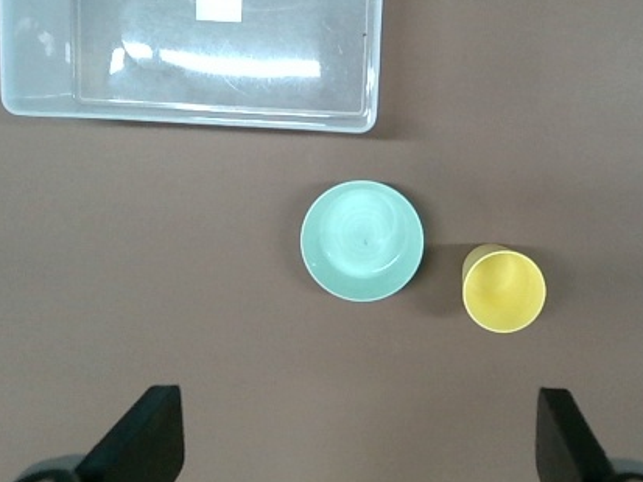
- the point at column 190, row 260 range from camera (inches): 25.8
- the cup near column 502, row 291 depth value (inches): 23.0
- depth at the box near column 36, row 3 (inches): 22.1
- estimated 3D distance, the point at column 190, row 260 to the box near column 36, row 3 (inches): 11.0
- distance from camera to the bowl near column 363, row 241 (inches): 24.8
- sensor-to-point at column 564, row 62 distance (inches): 22.5
